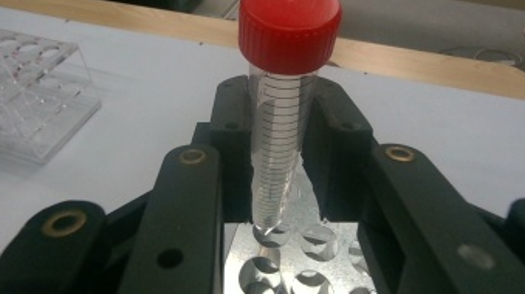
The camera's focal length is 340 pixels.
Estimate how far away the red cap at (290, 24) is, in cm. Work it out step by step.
Physical size ≈ 1.8 cm
Endpoints: (239, 24), (338, 24)
Apparent size = 338 − 239 = 99 px
Depth = focal length × physical size ÷ apparent size = 340 × 1.8 ÷ 99 = 6.2 cm
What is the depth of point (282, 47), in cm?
6.0
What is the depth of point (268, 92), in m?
0.07
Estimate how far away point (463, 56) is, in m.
1.65
